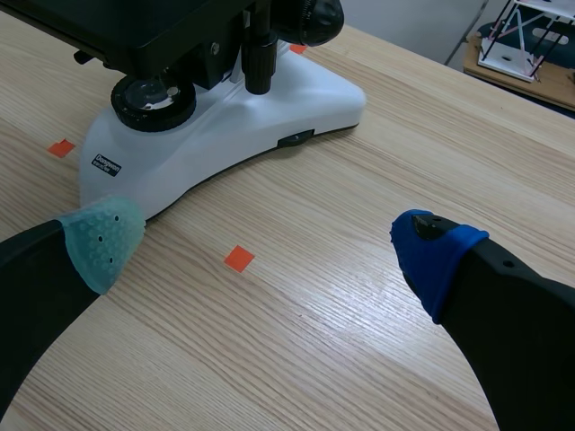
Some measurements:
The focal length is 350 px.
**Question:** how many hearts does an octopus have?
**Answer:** three hearts

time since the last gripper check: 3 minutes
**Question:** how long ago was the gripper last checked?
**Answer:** 3 minutes ago

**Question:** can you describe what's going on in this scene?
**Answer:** a microscope with a white base and black parts stands on a light wood-grain table with a few orange squares on it. two dark gripper fingers reach in from the sides, one with a teal tip and one with a blue covering. a white frame-like object is partly visible in the far corner.

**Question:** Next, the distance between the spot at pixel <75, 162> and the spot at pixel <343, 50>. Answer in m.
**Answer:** approx. 0.365m

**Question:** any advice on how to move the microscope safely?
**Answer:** lift it with two hands, supporting the base, and avoid touching the glass parts.

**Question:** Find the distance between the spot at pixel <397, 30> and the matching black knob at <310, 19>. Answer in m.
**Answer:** approx. 1.166m

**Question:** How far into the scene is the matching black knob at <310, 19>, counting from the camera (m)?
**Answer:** approx. 0.278m

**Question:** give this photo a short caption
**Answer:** gripper near a microscope on a table

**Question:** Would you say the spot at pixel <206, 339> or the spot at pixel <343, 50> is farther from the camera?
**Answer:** the spot at pixel <343, 50>

